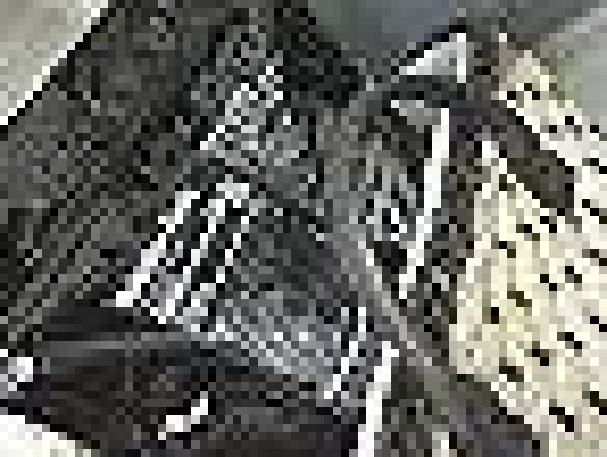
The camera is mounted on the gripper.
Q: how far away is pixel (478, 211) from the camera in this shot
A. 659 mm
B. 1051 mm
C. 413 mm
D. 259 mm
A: D
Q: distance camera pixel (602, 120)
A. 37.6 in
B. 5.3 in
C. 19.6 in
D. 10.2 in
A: C
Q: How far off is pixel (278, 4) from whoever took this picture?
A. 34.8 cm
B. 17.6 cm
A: A
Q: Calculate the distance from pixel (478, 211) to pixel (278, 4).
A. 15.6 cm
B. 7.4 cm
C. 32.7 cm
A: A
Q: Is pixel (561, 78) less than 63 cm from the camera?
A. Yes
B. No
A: A
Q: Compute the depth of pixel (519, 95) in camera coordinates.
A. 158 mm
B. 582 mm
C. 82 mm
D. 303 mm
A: D
